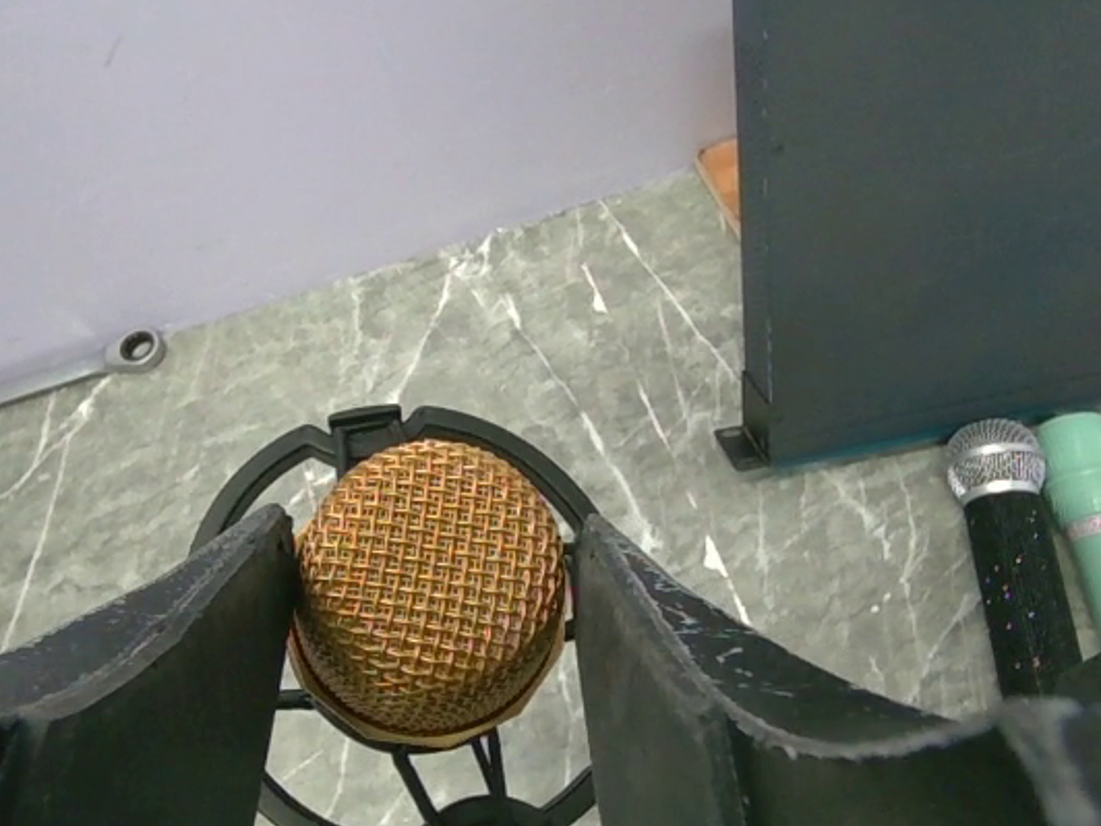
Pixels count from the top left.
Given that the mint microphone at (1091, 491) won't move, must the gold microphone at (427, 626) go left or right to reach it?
right

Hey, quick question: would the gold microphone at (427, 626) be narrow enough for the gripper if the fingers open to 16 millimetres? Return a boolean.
false

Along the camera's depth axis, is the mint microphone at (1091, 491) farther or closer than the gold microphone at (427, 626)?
farther

